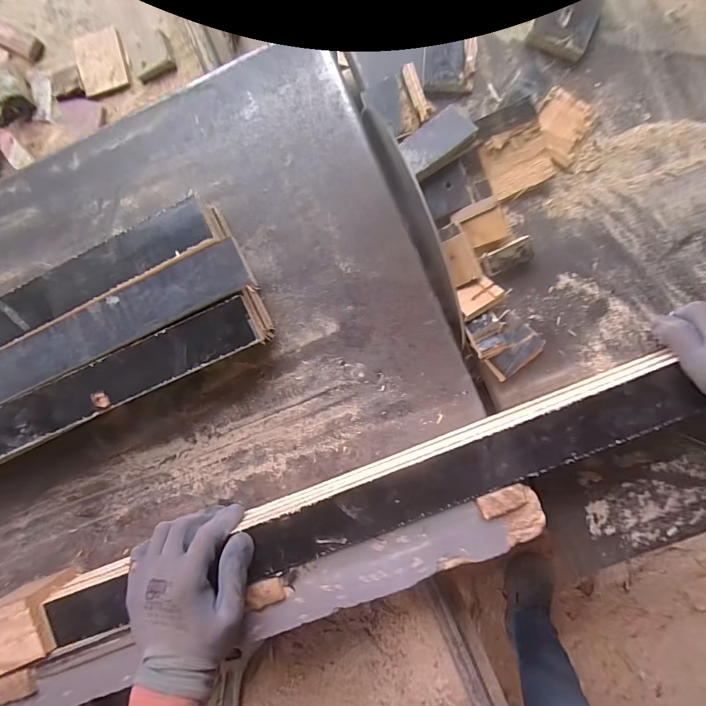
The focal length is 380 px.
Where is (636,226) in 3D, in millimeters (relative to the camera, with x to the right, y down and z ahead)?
(290, -129, 391)

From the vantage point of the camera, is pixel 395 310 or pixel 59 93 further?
pixel 59 93

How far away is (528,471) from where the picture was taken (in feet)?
1.111

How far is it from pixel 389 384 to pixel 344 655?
387 millimetres

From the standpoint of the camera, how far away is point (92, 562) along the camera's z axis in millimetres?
461

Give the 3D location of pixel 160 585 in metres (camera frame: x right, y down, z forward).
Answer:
(-0.171, 0.206, 0.339)

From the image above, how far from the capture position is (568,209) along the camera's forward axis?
0.395 meters

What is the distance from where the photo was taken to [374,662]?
50.3 cm

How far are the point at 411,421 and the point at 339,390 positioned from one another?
8.5cm

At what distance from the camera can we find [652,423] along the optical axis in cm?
32.9

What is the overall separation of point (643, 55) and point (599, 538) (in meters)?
0.497

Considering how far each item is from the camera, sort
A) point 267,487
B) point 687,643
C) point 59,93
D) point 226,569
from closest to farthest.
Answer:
point 226,569, point 267,487, point 59,93, point 687,643

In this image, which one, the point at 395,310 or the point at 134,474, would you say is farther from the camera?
the point at 134,474

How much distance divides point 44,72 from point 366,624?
2.799 ft

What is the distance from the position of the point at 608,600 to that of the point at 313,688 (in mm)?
1054

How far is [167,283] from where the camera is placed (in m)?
0.374

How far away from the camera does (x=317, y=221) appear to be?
1.360 feet

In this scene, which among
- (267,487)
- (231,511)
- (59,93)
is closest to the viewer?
(231,511)

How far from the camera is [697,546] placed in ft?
3.657

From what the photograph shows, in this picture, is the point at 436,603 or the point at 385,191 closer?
the point at 385,191

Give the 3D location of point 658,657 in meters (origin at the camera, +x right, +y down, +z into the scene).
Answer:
(0.900, 0.896, 1.128)

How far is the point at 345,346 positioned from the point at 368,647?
1.321ft

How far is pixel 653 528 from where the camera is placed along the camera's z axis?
0.395 meters
